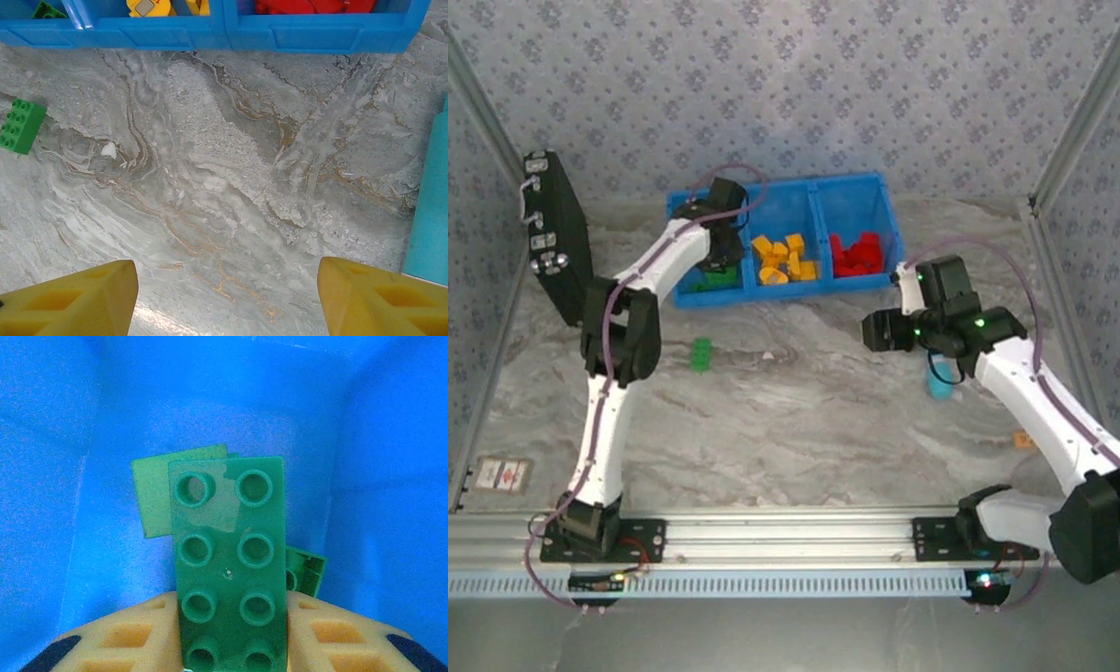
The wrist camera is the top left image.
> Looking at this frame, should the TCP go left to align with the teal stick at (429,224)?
no
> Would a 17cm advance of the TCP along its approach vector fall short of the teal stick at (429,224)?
no
